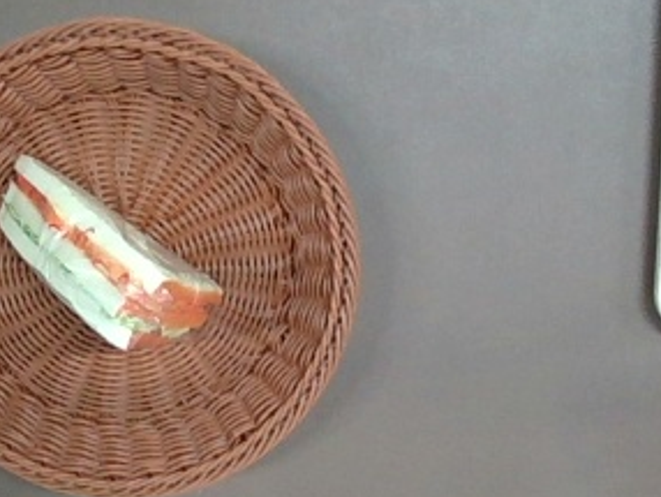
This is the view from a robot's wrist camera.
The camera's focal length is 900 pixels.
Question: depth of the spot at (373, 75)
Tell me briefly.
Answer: It's about 24.0 inches away.

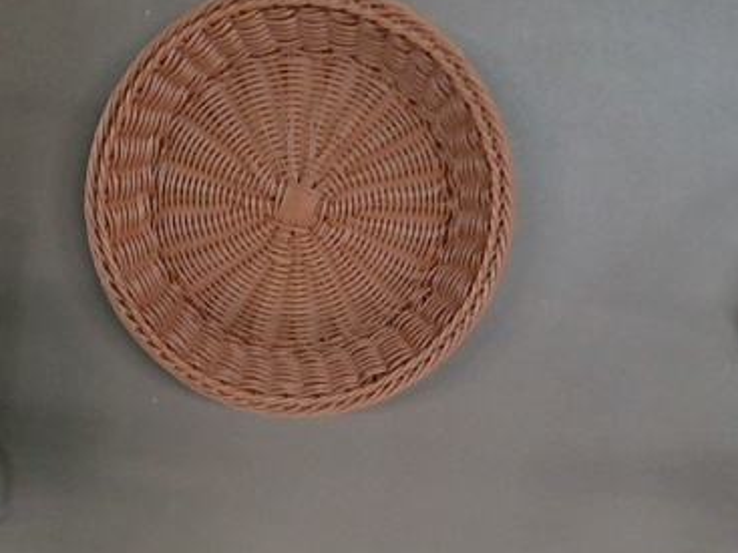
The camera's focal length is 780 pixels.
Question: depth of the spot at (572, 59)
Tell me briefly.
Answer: It's about 23.5 inches away.

